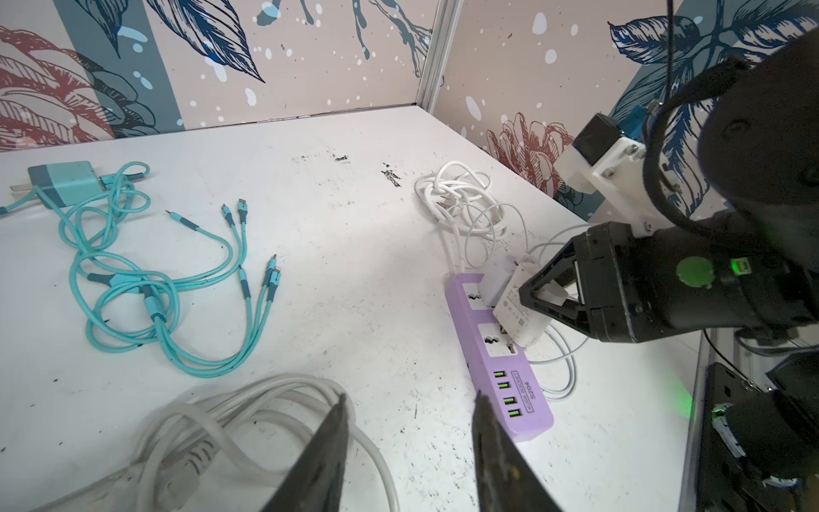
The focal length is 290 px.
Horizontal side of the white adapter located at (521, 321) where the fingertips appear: left
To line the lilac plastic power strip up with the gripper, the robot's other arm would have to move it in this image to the left.
